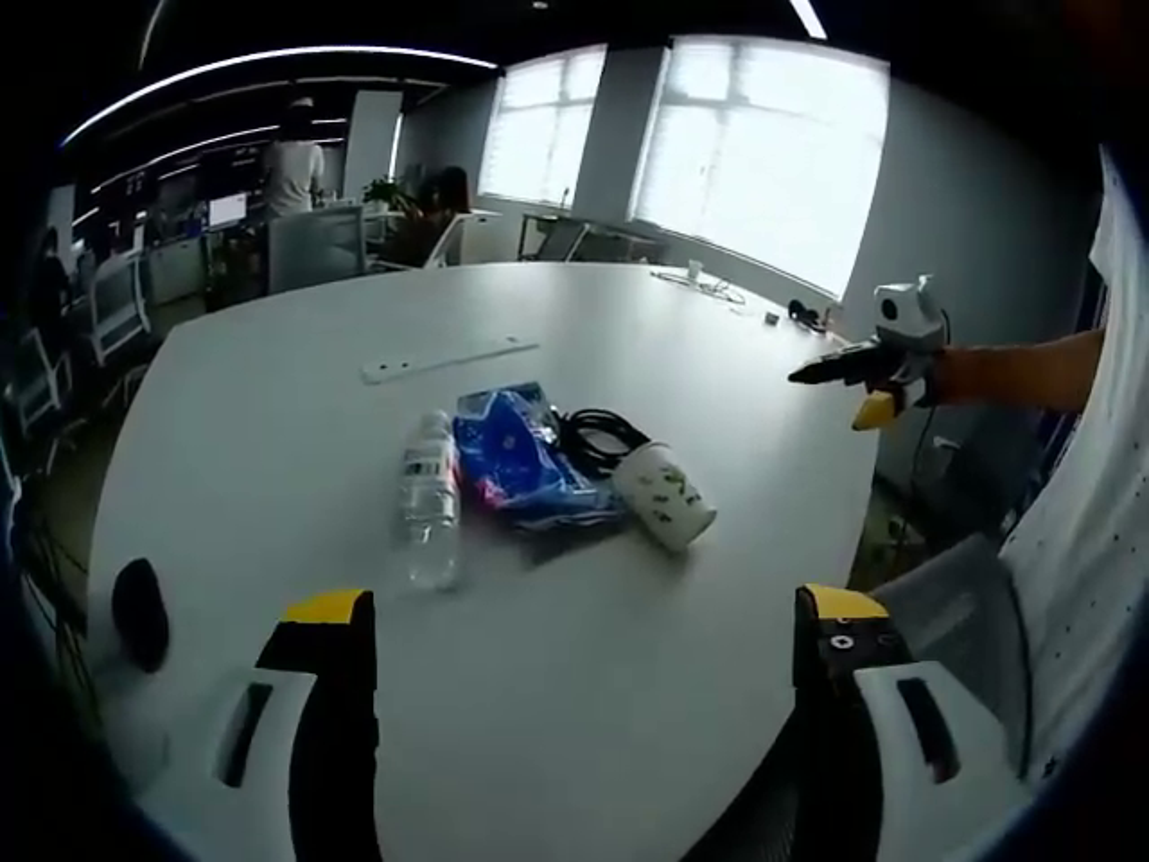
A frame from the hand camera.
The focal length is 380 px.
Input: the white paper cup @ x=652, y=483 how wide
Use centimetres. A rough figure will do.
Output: 5 cm
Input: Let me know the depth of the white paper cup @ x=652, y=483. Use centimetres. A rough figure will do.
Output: 32 cm
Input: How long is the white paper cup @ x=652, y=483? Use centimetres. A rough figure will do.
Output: 9 cm
